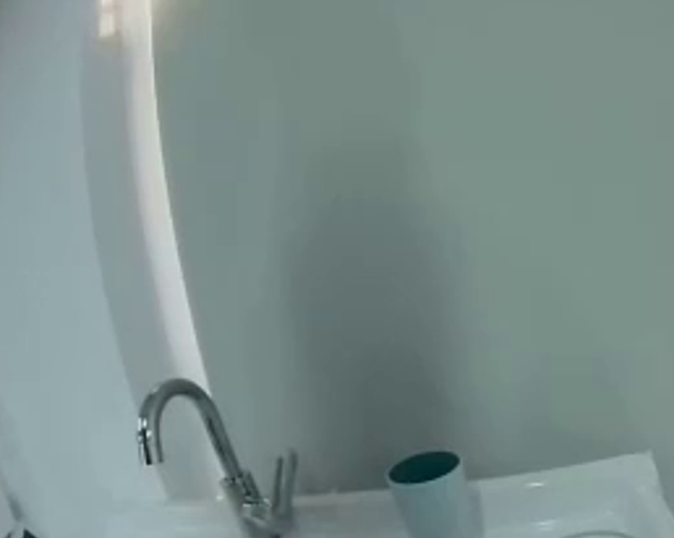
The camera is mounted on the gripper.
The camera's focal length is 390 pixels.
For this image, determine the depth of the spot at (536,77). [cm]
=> Looks like 50.0 centimeters.
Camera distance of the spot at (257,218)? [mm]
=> I'd estimate 701 millimeters.
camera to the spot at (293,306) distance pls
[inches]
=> Around 26.2 inches.
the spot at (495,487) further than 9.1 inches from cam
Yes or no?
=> Yes.
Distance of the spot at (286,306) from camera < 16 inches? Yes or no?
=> No.
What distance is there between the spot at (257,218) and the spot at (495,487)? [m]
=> They're about 0.559 meters apart.
